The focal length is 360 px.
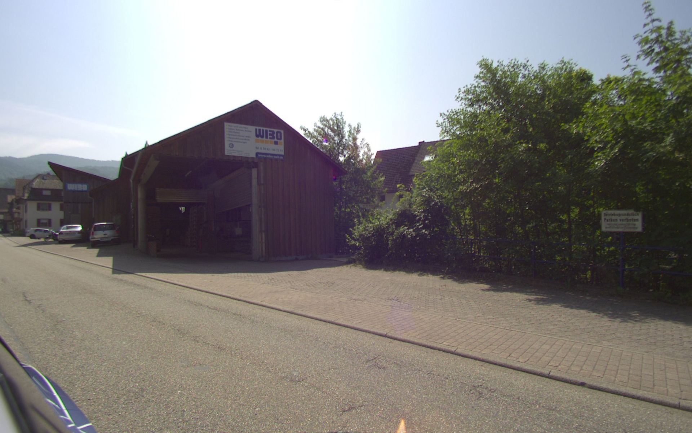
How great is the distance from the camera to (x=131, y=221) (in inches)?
993

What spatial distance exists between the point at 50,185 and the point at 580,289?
89.1 metres

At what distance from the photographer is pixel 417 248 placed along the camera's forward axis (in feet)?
42.7

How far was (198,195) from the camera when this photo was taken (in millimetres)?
24793

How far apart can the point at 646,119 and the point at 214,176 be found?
1996 cm

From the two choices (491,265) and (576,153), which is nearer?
(576,153)

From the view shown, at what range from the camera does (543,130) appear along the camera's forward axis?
9725mm

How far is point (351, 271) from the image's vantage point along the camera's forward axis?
42.2ft

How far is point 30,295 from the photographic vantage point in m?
7.67

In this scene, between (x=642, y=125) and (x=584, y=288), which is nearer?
(x=642, y=125)

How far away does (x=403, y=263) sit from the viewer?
45.6 feet

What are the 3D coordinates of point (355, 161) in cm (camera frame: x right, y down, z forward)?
(86, -297, 2055)

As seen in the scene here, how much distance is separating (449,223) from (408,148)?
108 feet

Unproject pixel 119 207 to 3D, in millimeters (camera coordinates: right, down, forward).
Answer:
(-17689, -601, 28743)

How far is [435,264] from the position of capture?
12.9m

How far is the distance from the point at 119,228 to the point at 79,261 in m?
14.2

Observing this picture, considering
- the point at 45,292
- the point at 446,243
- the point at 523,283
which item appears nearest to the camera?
the point at 45,292

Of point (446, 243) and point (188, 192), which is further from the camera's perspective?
point (188, 192)

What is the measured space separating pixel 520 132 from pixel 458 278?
4.45 m

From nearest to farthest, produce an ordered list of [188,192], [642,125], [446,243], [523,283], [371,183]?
[642,125], [523,283], [446,243], [371,183], [188,192]

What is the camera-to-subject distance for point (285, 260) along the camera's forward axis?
1828 centimetres

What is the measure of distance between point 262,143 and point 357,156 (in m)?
5.44

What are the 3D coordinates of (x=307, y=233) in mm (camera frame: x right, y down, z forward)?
(-1780, 929, 19086)
